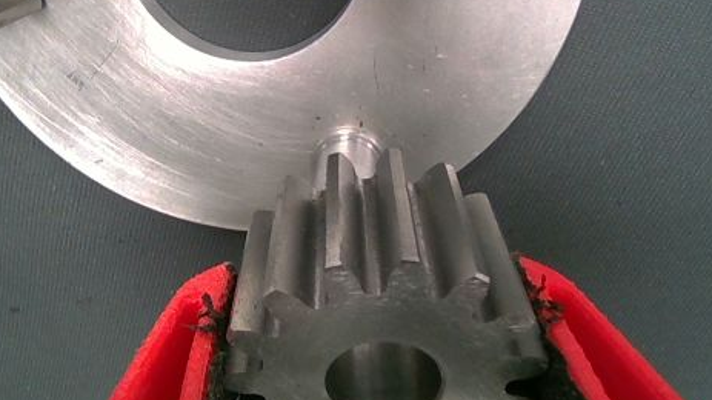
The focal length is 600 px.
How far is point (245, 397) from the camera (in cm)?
8.0
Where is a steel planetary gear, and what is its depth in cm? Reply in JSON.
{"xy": [385, 326], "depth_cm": 7.3}
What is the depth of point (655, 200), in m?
0.141
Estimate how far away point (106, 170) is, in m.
0.144
